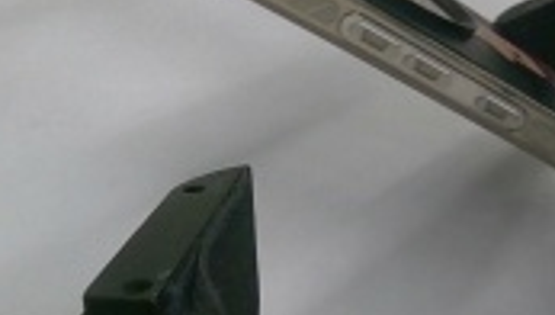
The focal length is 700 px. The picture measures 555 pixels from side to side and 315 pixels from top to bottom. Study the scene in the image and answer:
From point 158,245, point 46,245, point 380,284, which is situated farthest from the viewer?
point 380,284

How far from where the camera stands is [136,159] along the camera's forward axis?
22.3cm

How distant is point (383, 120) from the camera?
0.262 meters

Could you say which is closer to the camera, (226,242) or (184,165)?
(226,242)

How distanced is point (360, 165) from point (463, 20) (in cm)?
7.4

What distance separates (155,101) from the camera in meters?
0.237

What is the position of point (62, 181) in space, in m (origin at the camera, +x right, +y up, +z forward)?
(-0.060, -0.007, 0.212)

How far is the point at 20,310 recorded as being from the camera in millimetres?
188

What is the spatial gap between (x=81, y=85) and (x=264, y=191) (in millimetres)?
65

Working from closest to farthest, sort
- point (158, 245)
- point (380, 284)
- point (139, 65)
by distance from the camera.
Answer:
point (158, 245) → point (380, 284) → point (139, 65)

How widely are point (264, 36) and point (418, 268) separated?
0.103 metres

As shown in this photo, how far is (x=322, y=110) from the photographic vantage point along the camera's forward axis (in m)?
0.255

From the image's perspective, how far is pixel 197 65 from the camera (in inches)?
9.82

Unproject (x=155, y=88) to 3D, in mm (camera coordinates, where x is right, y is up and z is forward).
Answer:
(-38, 22, 239)

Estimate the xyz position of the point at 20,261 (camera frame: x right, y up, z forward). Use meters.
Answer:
(-0.067, -0.028, 0.196)

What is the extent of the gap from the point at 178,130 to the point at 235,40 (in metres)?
0.047

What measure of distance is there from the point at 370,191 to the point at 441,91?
10.4 centimetres

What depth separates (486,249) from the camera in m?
0.241

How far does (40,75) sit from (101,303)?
17.0 cm

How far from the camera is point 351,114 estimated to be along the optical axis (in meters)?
0.258

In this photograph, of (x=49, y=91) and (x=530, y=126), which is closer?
(x=530, y=126)

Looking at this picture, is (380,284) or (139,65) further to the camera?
(139,65)

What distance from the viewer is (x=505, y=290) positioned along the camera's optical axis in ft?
0.767
